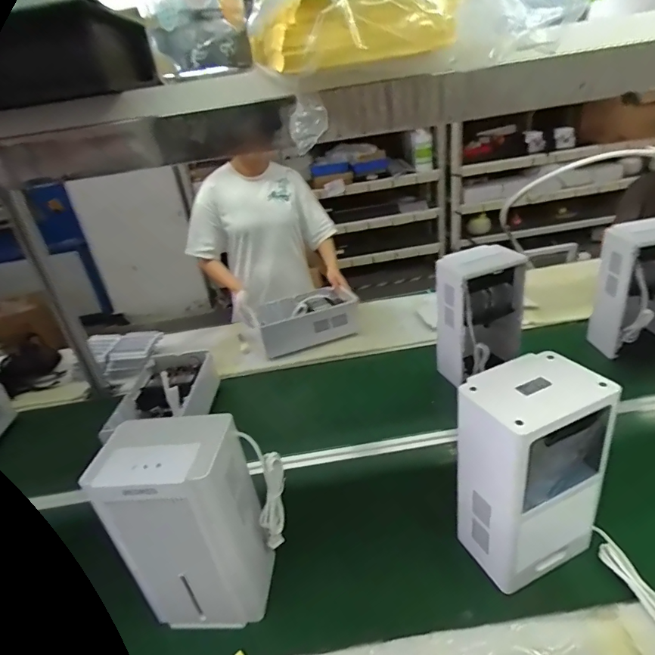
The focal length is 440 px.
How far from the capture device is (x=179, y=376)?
52.29 inches

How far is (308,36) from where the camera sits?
264mm

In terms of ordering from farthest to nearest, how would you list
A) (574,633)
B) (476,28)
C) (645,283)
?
1. (645,283)
2. (574,633)
3. (476,28)

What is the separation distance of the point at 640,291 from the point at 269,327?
1.059 meters

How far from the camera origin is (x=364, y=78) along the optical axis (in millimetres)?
313

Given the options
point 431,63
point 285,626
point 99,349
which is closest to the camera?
point 431,63

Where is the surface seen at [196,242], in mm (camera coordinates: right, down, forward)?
(-507, -329, 1693)

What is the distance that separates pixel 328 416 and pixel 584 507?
89.4 cm

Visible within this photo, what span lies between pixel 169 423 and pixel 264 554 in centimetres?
29.7

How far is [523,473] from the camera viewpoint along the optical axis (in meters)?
0.627

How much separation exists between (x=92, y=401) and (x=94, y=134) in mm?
1344

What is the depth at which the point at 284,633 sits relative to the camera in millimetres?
933

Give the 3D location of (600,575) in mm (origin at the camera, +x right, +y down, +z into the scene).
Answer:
(472, 428, 758)

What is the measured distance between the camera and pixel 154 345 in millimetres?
1684

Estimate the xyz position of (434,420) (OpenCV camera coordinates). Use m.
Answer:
(0.302, 0.263, 1.236)

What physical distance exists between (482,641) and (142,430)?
0.616 metres

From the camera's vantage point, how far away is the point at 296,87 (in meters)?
0.293

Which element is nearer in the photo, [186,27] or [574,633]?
[186,27]

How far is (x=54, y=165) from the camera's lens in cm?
37.6

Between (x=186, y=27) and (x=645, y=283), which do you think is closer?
(x=186, y=27)

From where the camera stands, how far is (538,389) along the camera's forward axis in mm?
663

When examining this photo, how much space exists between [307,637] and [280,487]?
43.3cm

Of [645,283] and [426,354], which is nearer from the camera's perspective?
[645,283]
